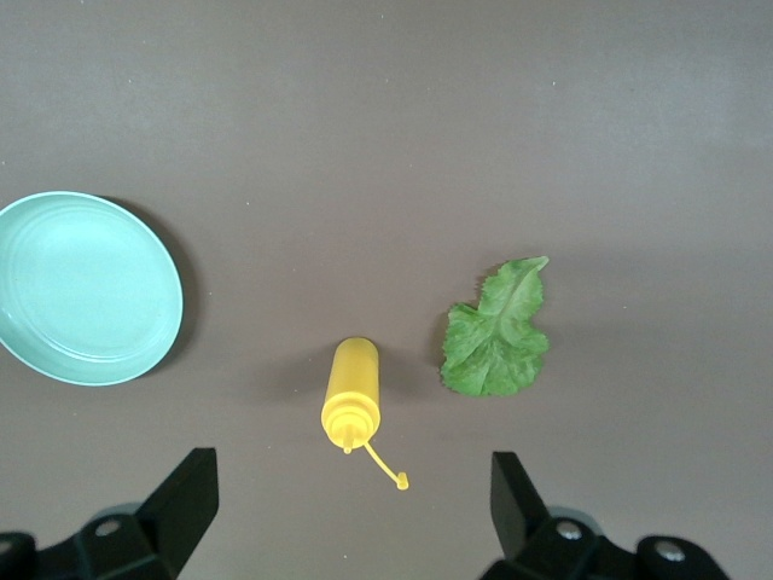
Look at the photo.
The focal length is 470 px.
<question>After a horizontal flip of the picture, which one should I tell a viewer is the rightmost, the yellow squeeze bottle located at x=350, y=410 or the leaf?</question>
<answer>the yellow squeeze bottle</answer>
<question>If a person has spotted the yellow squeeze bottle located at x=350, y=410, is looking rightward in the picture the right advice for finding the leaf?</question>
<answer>yes</answer>
